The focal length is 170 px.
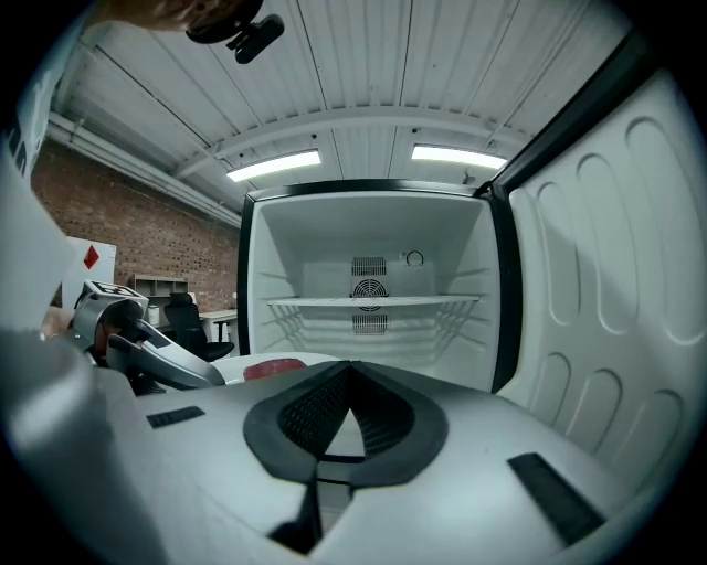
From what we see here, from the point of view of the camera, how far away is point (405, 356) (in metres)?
0.41

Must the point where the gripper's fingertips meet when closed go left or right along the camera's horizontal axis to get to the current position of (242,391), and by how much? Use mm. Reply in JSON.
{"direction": "left", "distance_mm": 44}

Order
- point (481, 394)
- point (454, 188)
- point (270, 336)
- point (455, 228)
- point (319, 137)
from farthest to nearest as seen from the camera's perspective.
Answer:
point (319, 137) → point (455, 228) → point (270, 336) → point (454, 188) → point (481, 394)

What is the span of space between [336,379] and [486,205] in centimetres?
31.1

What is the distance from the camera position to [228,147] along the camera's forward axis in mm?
1377

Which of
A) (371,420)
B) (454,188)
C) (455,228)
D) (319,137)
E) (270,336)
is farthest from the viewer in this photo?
(319,137)

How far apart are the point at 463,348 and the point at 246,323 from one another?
0.39 m

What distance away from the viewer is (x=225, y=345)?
5.601 feet

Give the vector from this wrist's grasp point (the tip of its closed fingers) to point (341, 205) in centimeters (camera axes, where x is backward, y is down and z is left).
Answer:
(-14.3, -17.1, 1.0)

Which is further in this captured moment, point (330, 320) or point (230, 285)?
point (230, 285)

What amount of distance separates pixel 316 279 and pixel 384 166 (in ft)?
8.43

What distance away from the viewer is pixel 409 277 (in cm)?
42.4

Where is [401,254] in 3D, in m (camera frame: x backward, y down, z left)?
(-0.427, -0.068, -0.128)

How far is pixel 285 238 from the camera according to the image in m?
0.32

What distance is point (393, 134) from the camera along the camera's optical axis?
160.3 cm

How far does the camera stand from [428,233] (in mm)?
333

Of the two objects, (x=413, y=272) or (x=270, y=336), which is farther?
(x=413, y=272)

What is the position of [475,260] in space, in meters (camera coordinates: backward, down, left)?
(-0.253, -0.034, -0.214)

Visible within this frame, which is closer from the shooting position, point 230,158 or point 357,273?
point 357,273

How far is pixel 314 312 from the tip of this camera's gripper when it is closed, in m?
0.33

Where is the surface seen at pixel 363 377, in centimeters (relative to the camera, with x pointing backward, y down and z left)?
(-8.9, 5.7, -0.6)

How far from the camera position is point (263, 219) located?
0.808 feet

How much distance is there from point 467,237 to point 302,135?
2.27 meters

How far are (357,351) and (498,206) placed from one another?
1.398ft

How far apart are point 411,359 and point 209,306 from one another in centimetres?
355.8

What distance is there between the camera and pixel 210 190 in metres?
2.22

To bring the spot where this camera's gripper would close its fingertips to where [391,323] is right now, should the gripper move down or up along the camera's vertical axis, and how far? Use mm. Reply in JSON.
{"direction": "down", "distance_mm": 61}
